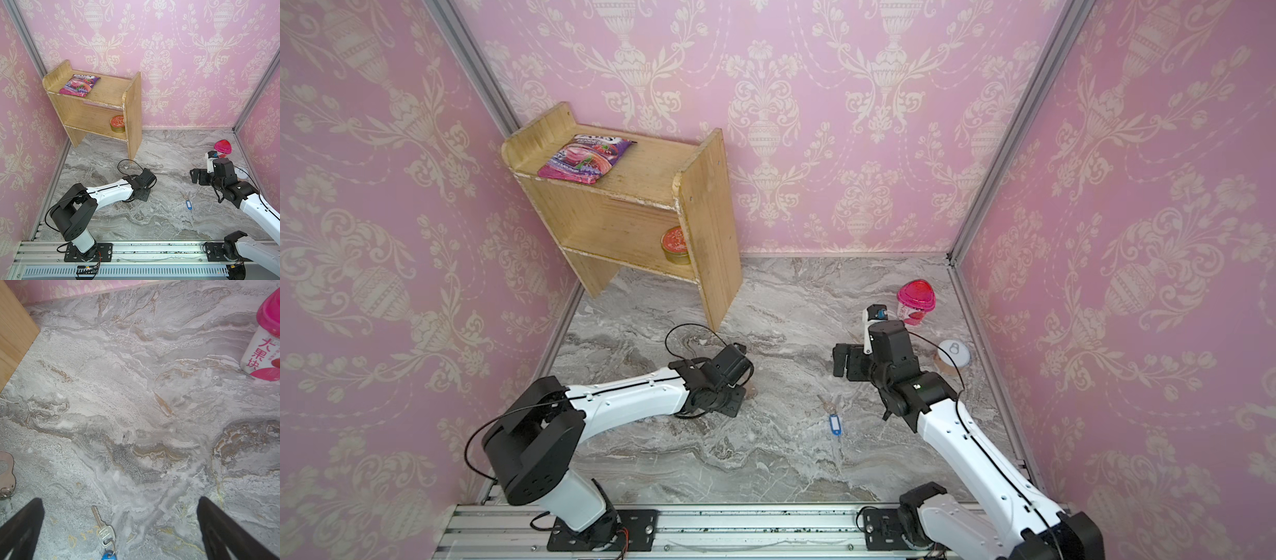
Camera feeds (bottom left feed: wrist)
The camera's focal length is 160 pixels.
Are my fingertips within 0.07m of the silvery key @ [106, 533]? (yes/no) No
